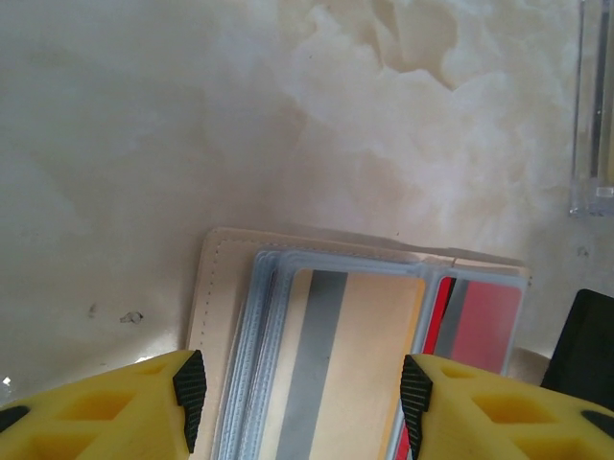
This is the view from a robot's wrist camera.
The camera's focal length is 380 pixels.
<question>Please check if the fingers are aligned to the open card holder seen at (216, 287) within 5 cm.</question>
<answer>Yes</answer>
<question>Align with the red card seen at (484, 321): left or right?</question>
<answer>Right!</answer>
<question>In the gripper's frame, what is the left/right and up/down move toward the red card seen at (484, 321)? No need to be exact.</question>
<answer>Move the gripper 8 cm right and 3 cm down.</answer>
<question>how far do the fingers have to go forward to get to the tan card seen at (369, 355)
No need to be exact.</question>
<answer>3 cm from the fingertips.</answer>
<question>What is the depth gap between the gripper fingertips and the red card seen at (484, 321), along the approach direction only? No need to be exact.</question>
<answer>Approximately 6 cm.</answer>
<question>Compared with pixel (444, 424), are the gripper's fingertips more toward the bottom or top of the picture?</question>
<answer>The gripper's fingertips are nearer the top of the picture than pixel (444, 424).</answer>
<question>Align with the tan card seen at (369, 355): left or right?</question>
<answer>Hmm, right.</answer>
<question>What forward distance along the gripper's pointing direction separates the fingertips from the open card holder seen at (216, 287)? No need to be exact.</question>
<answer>Estimated 2 cm.</answer>
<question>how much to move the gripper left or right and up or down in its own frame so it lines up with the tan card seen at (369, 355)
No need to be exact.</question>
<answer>In gripper coordinates, pointing the fingers straight at the tan card seen at (369, 355) calls for a shift of 2 cm right and 3 cm down.</answer>
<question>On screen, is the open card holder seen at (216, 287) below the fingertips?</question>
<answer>No.</answer>
